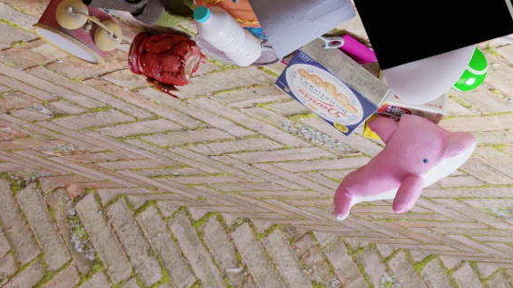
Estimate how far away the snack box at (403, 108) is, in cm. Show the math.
Opposite edges: (368, 116), (443, 116)
Real size ≈ 12.2 cm
Size in the image = 443 − 368 = 75 px
Focal length ≈ 840 px
Depth = focal length × real size / size in the image = 840 × 12.2 / 75 = 136.6 cm
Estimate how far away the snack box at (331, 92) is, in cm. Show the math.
Opposite edges: (292, 55), (372, 114)
Real size ≈ 15.0 cm
Size in the image = √((372 − 292)² + (114 − 55)²) = 99 px
Depth = focal length × real size / size in the image = 840 × 15.0 / 99 = 127.3 cm
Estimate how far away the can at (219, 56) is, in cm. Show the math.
Opposite edges: (199, 45), (273, 49)
Real size ≈ 10.8 cm
Size in the image = √((273 − 199)² + (49 − 45)²) = 74 px
Depth = focal length × real size / size in the image = 840 × 10.8 / 74 = 122.6 cm
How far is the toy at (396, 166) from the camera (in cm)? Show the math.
Opposite edges: (337, 218), (473, 136)
Real size ≈ 24.9 cm
Size in the image = √((473 − 337)² + (218 − 136)²) = 159 px
Depth = focal length × real size / size in the image = 840 × 24.9 / 159 = 131.5 cm
